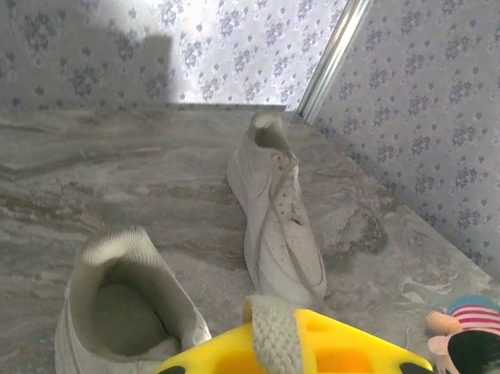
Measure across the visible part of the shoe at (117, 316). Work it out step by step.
Actual size ≈ 10.8 cm
Edge pixels: (55, 358), (175, 279)
Size in pixels = sqrt((175 - 55)^2 + (358 - 279)^2) = 144 px
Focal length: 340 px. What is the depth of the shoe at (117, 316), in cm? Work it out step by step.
Distance from the camera = focal length * actual size / size in pixels = 340 * 10.8 / 144 = 25.5 cm
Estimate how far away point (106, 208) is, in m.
0.391
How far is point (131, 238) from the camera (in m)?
0.233
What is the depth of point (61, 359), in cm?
24.1
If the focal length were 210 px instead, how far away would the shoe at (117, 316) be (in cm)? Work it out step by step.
Distance from the camera = focal length * actual size / size in pixels = 210 * 10.8 / 144 = 15.8 cm
